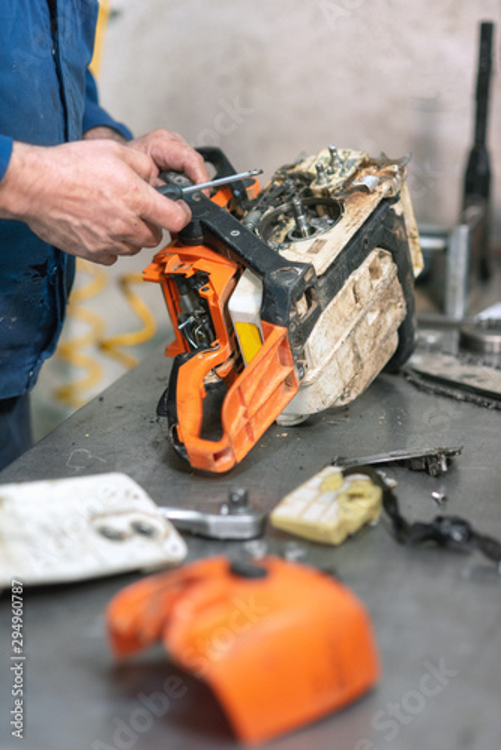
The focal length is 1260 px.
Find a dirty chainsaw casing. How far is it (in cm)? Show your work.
Pixel: (285, 297)
Edge pixels: (177, 450), (384, 156)
Span in the image = √((384 - 177)² + (450 - 156)²) = 360 px
True span ≈ 33.5 cm
Depth = focal length · true span / span in the image = 1260 · 33.5 / 360 = 117.2 cm
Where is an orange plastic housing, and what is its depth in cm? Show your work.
Pixel: (255, 638)
Edge pixels: (111, 602), (378, 671)
Span in the image = √((378 - 111)² + (671 - 602)²) = 276 px
True span ≈ 18.4 cm
Depth = focal length · true span / span in the image = 1260 · 18.4 / 276 = 84.0 cm
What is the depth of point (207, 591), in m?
0.863
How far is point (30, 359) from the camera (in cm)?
135.4
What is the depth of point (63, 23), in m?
1.272
